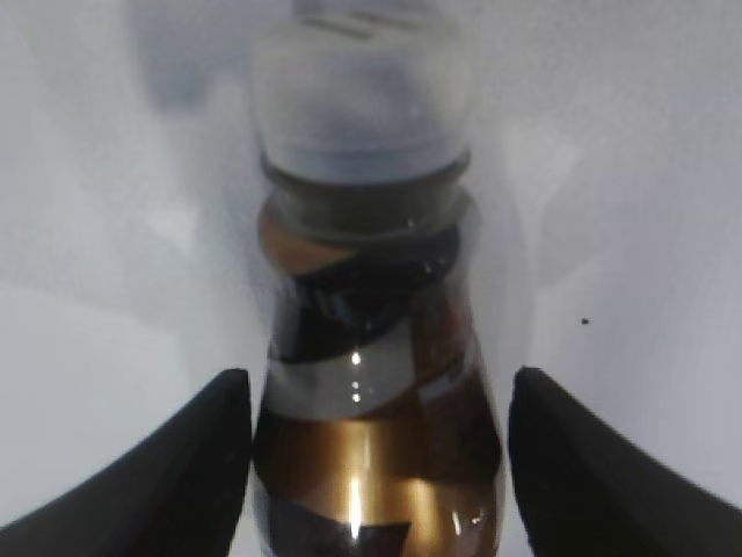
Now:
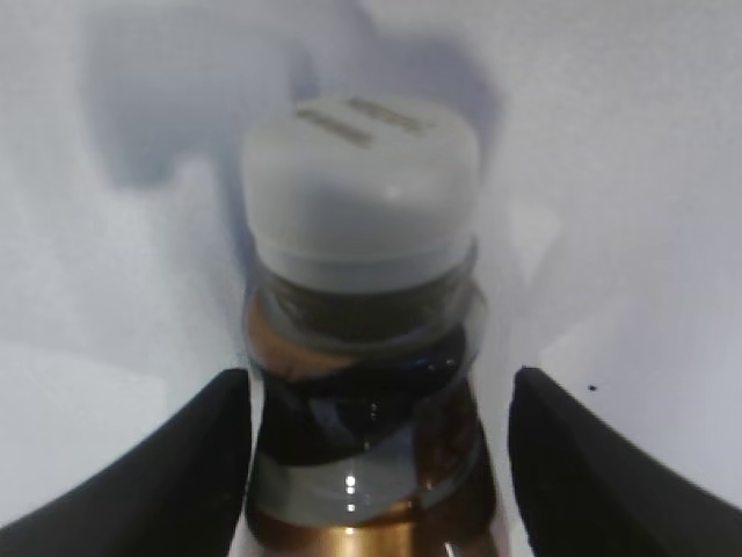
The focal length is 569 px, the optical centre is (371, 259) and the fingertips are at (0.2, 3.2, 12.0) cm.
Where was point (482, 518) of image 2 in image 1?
[474, 420]
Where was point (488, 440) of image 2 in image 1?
[485, 362]
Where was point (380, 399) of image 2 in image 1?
[380, 290]
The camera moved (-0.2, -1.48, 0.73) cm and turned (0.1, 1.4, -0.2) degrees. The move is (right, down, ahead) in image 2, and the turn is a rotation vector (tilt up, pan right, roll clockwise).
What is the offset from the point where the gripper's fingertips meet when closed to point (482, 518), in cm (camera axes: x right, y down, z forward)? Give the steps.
In image 1: (474, 420)
Lens distortion: small
Corrected for the turn = (474, 420) rotated by (-0.1, -1.4, 0.2) degrees = (459, 421)
Shift in y = 421 − 518 = -97 px
Pixels from centre = 421 − 259 = 162 px
Depth = (focal length × move down − pixels from centre × move ahead) ÷ shift = (569 × (-1.48) − 162 × 0.73) ÷ (-97) = (-842.12 − 118.26) ÷ (-97) = -960.38 ÷ (-97) = 9.9 cm
Right of the camera = (x − centre x) × depth ÷ focal length = (482 − 371) × 9.9 ÷ 569 = 1.9 cm
Down from the camera = (y − centre y) × depth ÷ focal length = (518 − 259) × 9.9 ÷ 569 = 4.5 cm
Offset = (right, down, depth) − fingertips = (1.9, 4.5, 9.9) − (0.2, 3.2, 12.0) = (1.7, 1.3, -2.1) cm
If I closed now, would that point be between the fingertips? yes
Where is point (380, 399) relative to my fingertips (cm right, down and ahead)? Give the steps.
In image 1: (380, 290)
Lens distortion: small
Corrected for the turn = (380, 290) rotated by (-0.1, -1.4, 0.2) degrees = (366, 291)
Shift in y = 291 − 399 = -108 px
Pixels from centre = 291 − 259 = 32 px
Depth = (focal length × move down − pixels from centre × move ahead) ÷ shift = (569 × (-1.48) − 32 × 0.73) ÷ (-108) = (-842.12 − 23.36) ÷ (-108) = -865.48 ÷ (-108) = 8.0 cm
Right of the camera = (x − centre x) × depth ÷ focal length = (380 − 371) × 8.0 ÷ 569 = 0.1 cm
Down from the camera = (y − centre y) × depth ÷ focal length = (399 − 259) × 8.0 ÷ 569 = 2.0 cm
Offset = (right, down, depth) − fingertips = (0.1, 2.0, 8.0) − (0.2, 3.2, 12.0) = (-0.1, -1.2, -4.0) cm
If I closed now, would that point be between the fingertips? no
